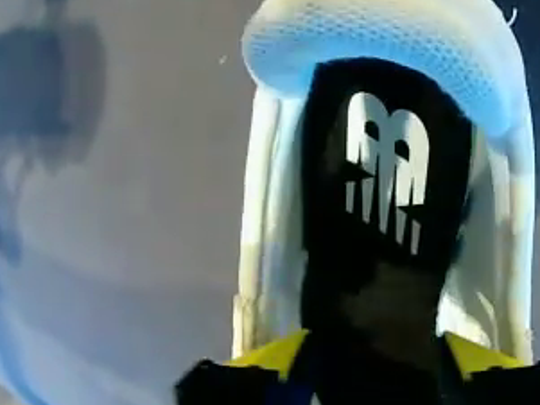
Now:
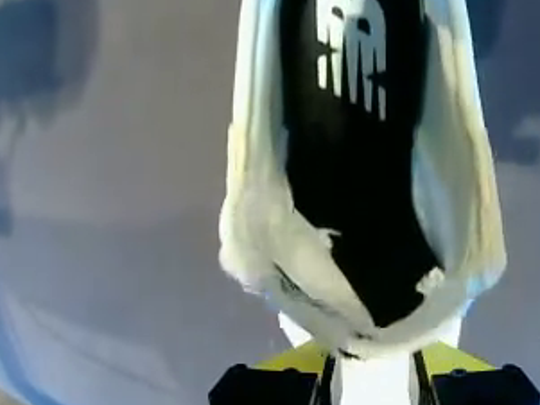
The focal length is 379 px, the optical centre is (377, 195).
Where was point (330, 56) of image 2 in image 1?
[361, 181]
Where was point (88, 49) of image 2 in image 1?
[96, 101]
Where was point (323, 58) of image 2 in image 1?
[352, 183]
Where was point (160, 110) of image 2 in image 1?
[171, 184]
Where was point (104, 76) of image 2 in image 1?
[112, 135]
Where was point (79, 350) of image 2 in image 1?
[83, 378]
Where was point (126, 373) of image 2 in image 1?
out of view
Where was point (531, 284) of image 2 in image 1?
out of view
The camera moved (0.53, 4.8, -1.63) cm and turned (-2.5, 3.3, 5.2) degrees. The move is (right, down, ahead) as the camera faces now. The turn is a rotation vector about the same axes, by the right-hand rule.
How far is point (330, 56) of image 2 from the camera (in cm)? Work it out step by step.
In image 1: (361, 181)
Lens distortion: too large to triangulate
Depth by eye ≈ 15.0 cm
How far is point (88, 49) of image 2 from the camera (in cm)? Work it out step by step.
In image 1: (96, 101)
Lens distortion: too large to triangulate
Depth by eye ≈ 17.9 cm
